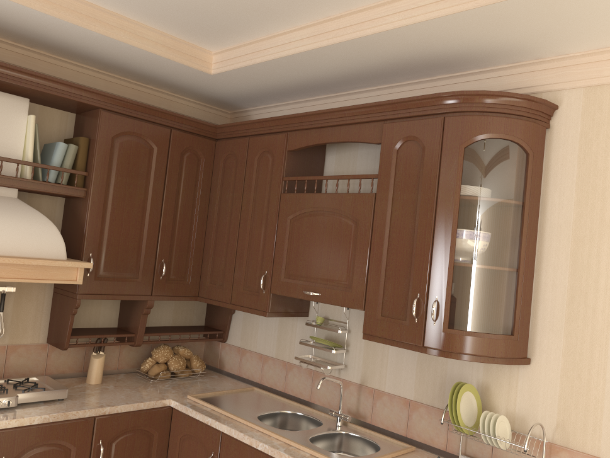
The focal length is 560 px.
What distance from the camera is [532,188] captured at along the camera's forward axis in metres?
2.15

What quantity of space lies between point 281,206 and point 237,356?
1.09m

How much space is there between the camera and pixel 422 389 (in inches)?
98.1

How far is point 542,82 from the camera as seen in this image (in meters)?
2.24

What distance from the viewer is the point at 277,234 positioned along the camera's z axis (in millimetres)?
2816

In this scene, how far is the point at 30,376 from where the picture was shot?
9.43 ft

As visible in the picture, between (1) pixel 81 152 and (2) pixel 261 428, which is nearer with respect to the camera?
(2) pixel 261 428

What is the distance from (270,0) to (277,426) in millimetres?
1961

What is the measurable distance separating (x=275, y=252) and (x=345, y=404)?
2.73 ft

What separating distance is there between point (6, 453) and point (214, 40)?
2008 millimetres

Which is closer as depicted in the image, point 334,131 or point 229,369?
point 334,131

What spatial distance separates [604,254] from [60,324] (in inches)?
98.5

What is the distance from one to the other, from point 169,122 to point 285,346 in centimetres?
139

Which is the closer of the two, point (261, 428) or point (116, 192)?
point (261, 428)

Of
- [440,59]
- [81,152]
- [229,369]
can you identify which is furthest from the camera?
[229,369]

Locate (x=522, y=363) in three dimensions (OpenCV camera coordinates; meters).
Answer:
(0.84, 0.52, 2.14)

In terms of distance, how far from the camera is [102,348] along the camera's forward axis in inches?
118

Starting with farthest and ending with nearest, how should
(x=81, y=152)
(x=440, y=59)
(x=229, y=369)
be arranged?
(x=229, y=369)
(x=81, y=152)
(x=440, y=59)

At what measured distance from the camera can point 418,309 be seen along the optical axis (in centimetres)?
220

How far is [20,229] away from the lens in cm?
250

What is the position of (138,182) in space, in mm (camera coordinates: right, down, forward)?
(-877, -245, 2938)

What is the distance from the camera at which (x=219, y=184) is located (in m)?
3.21

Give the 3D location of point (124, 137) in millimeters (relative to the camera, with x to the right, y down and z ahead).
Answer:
(-930, -473, 2875)
